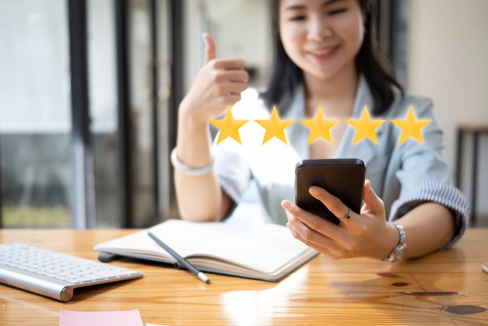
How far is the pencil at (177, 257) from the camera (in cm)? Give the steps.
Opposite edges: (147, 233), (210, 283)
True span across the line of sight ~ 14.6 cm
Span in the image = sqrt((210 - 147)**2 + (283 - 233)**2) = 80 px
Focal length ~ 390 px
Distance = focal length * true span / span in the image = 390 * 14.6 / 80 = 71.2 cm
